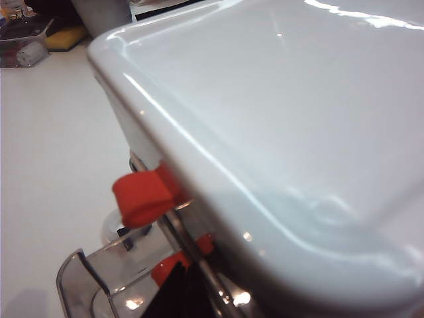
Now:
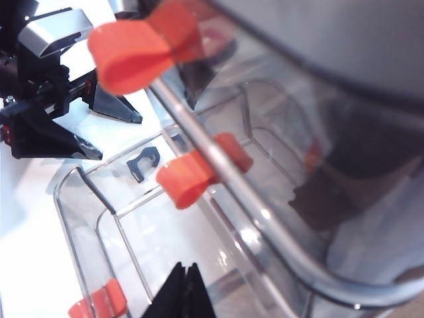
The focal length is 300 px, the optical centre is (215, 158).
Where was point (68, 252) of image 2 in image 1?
out of view
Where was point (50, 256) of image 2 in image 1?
out of view
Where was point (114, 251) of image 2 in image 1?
out of view
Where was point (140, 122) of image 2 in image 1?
hidden
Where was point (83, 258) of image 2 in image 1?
out of view
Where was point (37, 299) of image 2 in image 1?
out of view
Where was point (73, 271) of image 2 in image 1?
out of view
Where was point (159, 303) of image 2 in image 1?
on the gripper
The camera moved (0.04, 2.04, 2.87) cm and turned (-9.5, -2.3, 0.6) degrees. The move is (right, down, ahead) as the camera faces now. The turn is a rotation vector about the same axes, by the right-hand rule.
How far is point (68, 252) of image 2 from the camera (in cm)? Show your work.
Same point in image 1: out of view, so can't triangulate
Depth by eye ≈ 28.3 cm
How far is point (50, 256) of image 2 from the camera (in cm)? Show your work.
Same point in image 1: out of view, so can't triangulate
Depth by eye ≈ 28.3 cm
